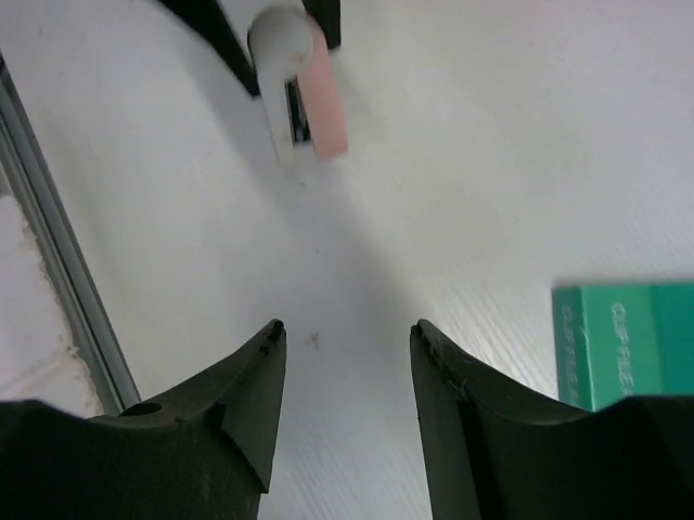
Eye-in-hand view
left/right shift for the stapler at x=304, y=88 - left 1.7 cm
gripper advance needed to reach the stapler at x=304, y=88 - 9.0 cm
